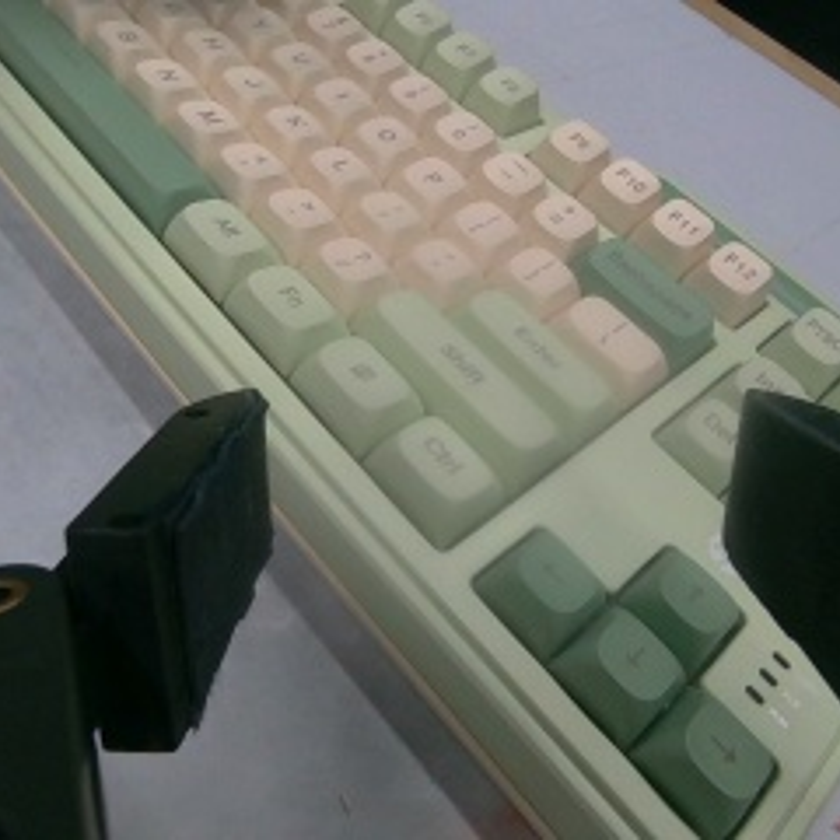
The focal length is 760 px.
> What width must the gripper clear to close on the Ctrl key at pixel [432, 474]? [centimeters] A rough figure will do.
I'd put it at 2 centimeters.
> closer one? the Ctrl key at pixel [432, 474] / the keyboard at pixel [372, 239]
The Ctrl key is closer to the camera.
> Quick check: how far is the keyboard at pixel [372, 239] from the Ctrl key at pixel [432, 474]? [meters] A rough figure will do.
Just about 0.07 meters.
